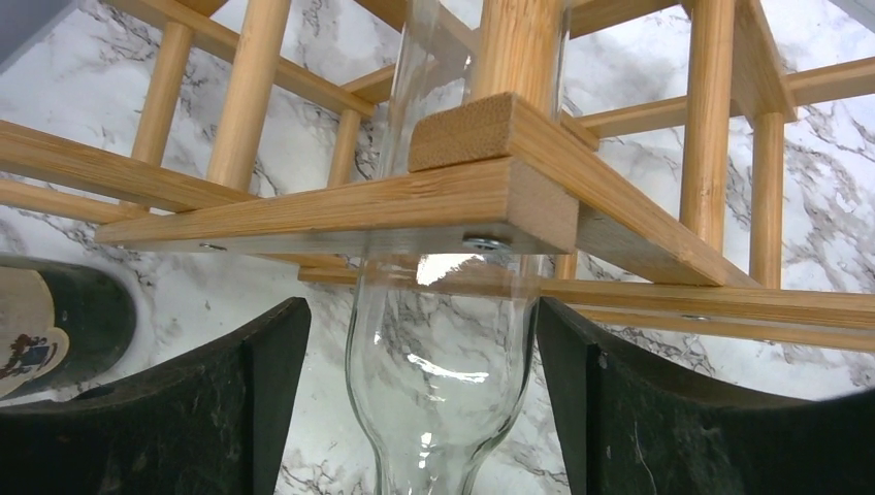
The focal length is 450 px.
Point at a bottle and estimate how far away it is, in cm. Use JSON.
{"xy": [68, 314], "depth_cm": 22.6}
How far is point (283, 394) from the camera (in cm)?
12.5
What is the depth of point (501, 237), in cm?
6.6
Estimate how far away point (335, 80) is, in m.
0.31
